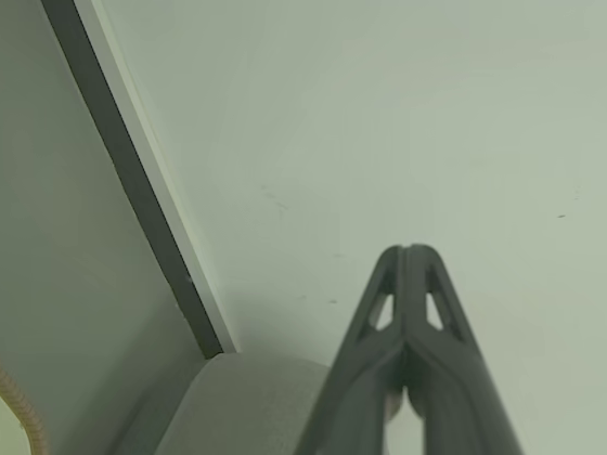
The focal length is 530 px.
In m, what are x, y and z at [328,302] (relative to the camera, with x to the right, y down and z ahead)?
(0.041, 0.113, 0.794)

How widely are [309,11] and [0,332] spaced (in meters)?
0.48

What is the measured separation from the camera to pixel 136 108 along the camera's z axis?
2.242ft

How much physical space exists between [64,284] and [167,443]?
0.784 feet

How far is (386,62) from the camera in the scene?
0.59 meters

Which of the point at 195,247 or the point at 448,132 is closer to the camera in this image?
the point at 448,132

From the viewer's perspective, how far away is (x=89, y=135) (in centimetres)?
75.5

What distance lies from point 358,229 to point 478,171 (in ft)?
0.59

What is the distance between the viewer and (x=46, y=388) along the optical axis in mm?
661

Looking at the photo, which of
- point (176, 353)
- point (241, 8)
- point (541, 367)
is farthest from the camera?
point (176, 353)

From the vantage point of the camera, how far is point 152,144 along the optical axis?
70.7 cm

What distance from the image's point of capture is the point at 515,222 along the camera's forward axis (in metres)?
0.66

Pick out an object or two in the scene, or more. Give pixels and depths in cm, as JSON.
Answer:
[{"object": "skirting", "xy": [107, 122], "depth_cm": 71.0}]

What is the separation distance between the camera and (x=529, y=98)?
576mm

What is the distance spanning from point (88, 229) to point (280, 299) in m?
0.27

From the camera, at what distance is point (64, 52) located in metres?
0.67

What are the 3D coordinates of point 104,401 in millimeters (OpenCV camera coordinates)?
(-262, 234, 750)
